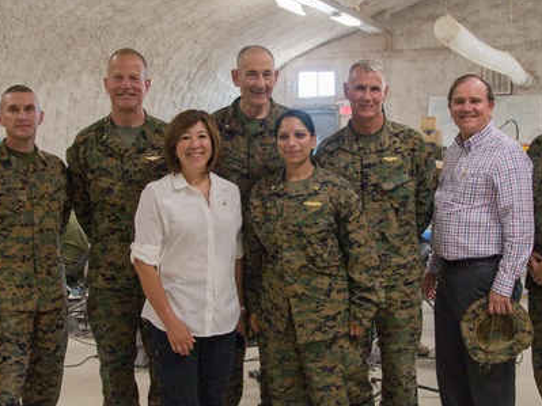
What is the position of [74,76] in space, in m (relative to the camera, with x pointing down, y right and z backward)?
(-1.63, -2.55, -11.27)

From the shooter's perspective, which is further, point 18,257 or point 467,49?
point 467,49

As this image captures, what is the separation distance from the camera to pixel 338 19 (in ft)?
41.5

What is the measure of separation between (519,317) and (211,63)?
11825 mm

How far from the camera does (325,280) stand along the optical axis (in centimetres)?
323

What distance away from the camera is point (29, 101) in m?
3.45

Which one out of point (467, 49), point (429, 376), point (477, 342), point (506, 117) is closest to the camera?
point (477, 342)

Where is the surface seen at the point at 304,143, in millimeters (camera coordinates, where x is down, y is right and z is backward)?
(-226, 133, -3256)

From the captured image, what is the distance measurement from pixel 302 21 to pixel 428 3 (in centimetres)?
281

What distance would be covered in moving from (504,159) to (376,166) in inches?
20.8

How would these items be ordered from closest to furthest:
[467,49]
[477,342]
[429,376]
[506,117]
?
[477,342] → [429,376] → [467,49] → [506,117]

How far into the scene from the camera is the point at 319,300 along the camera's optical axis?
10.6 feet

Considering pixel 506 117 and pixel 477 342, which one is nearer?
pixel 477 342

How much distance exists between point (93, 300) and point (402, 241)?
1328 millimetres

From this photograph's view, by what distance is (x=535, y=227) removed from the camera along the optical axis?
11.5 ft

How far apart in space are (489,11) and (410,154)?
13200 mm

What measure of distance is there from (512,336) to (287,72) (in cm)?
1479

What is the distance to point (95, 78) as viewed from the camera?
11.7 metres

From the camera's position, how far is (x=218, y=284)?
3.17 metres

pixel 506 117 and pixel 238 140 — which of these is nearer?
pixel 238 140

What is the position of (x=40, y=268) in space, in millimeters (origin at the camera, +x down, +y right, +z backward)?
(270, -938, -3471)

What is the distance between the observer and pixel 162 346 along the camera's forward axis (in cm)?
315

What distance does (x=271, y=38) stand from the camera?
15495 millimetres
